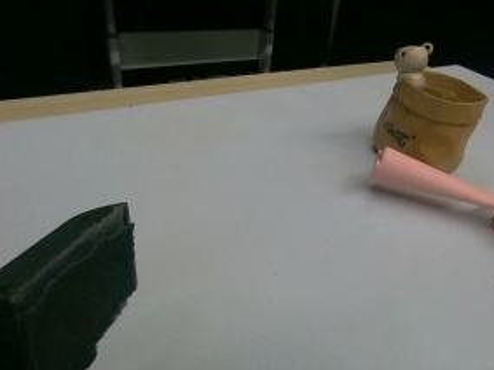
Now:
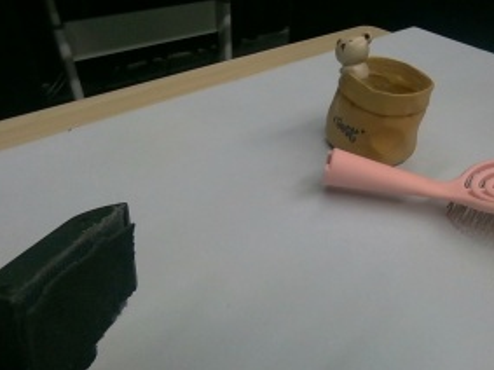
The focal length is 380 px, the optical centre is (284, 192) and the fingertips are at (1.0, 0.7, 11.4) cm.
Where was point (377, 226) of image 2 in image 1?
[422, 226]
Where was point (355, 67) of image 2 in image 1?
[412, 75]
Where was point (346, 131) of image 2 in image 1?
[396, 136]
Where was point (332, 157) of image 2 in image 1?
[384, 155]
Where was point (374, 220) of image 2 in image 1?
[419, 221]
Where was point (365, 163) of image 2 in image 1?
[416, 164]
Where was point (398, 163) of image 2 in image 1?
[446, 171]
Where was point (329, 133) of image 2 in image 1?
[376, 140]
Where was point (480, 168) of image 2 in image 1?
out of view
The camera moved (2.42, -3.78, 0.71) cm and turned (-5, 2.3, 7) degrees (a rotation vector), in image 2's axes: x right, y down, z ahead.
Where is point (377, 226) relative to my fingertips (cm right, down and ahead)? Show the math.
In image 1: (422, 226)
Lens distortion: small
Corrected for the turn = (422, 226) rotated by (5, -2.3, -7) degrees = (406, 177)
Disparity in y = 177 - 226 = -49 px
Pixels from centre = 177 - 192 = -15 px
Depth = (focal length * move down - pixels from centre * move ahead) / disparity = (380 * (-3.78) - (-15) * 0.71) / (-49) = (-1436.4 - (-10.65)) / (-49) = -1425.75 / (-49) = 29.1 cm
Right of the camera = (x - centre x) * depth / focal length = (377 - 284) * 29.1 / 380 = 7.1 cm
Down from the camera = (y - centre y) * depth / focal length = (226 - 192) * 29.1 / 380 = 2.6 cm
From the fingertips = (right, down, depth) - fingertips = (7.1, 2.6, 29.1) - (1.0, 0.7, 11.4) = (6.1, 1.9, 17.7) cm
Between the fingers? no
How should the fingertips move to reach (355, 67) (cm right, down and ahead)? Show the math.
In image 1: (412, 75)
Lens distortion: small
Corrected for the turn = (412, 75) rotated by (5, -2.3, -7) degrees = (382, 25)
Disparity in y = 25 - 67 = -42 px
Pixels from centre = 25 - 192 = -167 px
Depth = (focal length * move down - pixels from centre * move ahead) / disparity = (380 * (-3.78) - (-167) * 0.71) / (-42) = (-1436.4 - (-118.57)) / (-42) = -1317.83 / (-42) = 31.4 cm
Right of the camera = (x - centre x) * depth / focal length = (355 - 284) * 31.4 / 380 = 5.9 cm
Down from the camera = (y - centre y) * depth / focal length = (67 - 192) * 31.4 / 380 = -10.3 cm
From the fingertips = (right, down, depth) - fingertips = (5.9, -10.3, 31.4) - (1.0, 0.7, 11.4) = (4.9, -11.0, 20.0) cm
Between the fingers? no
